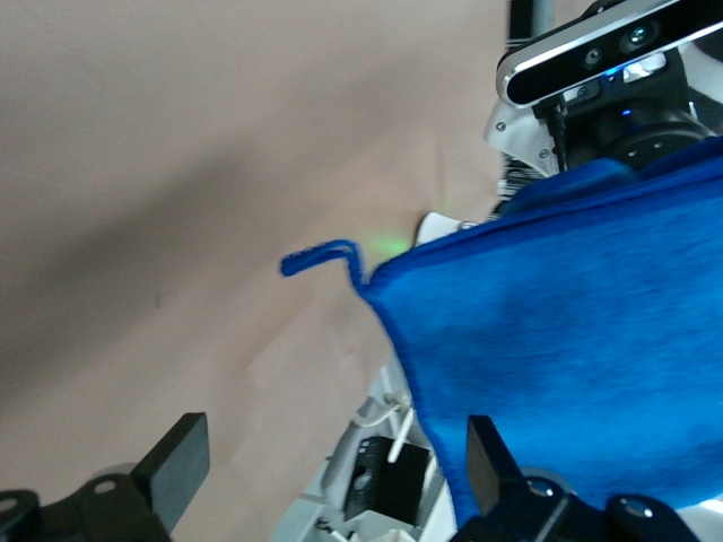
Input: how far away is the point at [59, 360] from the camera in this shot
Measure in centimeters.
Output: Around 40.7 cm
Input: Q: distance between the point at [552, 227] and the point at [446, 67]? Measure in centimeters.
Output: Around 99.3 cm
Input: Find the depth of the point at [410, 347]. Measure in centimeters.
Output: Around 18.6 cm
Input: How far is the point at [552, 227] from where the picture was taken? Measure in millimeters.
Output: Around 157 mm
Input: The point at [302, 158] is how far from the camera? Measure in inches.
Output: Around 25.5 in
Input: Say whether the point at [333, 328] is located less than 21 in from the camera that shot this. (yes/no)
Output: No
